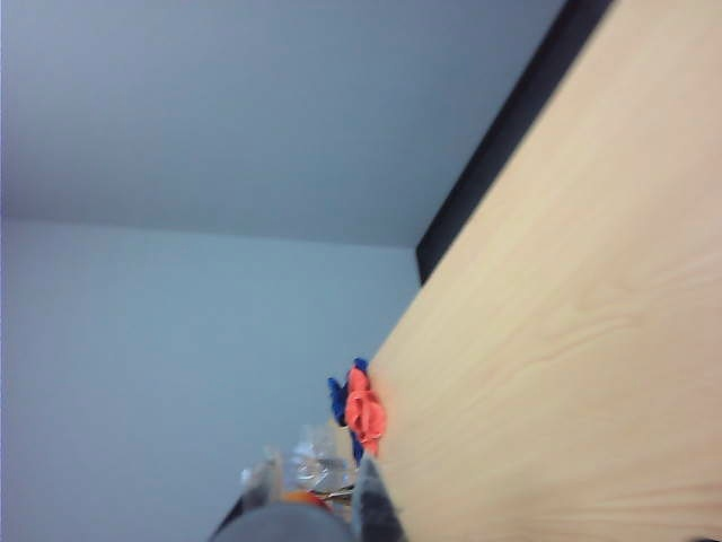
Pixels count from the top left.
Checking: how far is point (137, 347) from point (689, 122)? (in feet) Just the number. Answer: 6.7
Could you estimate how far point (60, 387) is from the camera? (in feet) Just the number. Answer: 6.1
From where this photo was taken, how far away is point (689, 122)? (in feet) Just the number. Answer: 1.1
For this photo, is point (137, 347) or point (60, 89) closer to the camera? Answer: point (60, 89)
Compute the depth of point (326, 326) in camera coordinates. (in feet) Just the number. Answer: 7.6
Please determine how far apart point (60, 89) and point (124, 286) are. (in feet) Just the number. Answer: 2.6
How far does the camera sit from point (124, 286)? (in feet) Just the number. Answer: 6.9
Point (213, 343) is how far from the camera? (in feet) Just the number. Answer: 6.9
